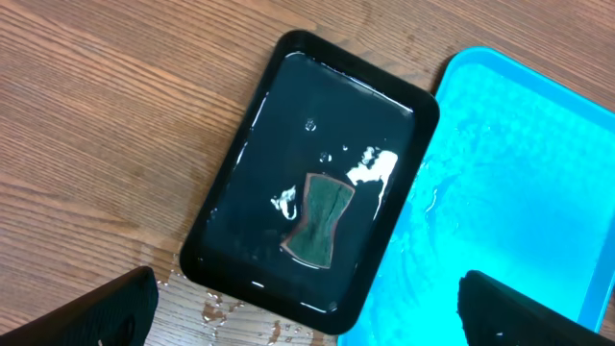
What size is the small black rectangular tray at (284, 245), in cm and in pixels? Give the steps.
True span ≈ 28.2 cm
Edge pixels: (260, 305), (361, 60)
Span in the image = sqrt((361 - 260)^2 + (305 - 60)^2) = 265 px
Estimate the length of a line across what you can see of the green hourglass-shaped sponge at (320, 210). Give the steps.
True span ≈ 9.3 cm
Edge pixels: (303, 262), (331, 178)
Span in the image = sqrt((331 - 303)^2 + (262 - 178)^2) = 89 px
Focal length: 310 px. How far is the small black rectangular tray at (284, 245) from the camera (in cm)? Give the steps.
Distance = focal length * true span / span in the image = 310 * 28.2 / 265 = 33.0 cm
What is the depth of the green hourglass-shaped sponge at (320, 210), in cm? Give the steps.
Distance = focal length * true span / span in the image = 310 * 9.3 / 89 = 32.4 cm
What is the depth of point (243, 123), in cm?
32.4
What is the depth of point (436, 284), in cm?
36.7
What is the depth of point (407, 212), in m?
0.364
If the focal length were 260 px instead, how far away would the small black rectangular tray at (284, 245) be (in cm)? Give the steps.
Distance = focal length * true span / span in the image = 260 * 28.2 / 265 = 27.7 cm
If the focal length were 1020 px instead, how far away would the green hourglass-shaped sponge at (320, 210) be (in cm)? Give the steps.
Distance = focal length * true span / span in the image = 1020 * 9.3 / 89 = 106.6 cm
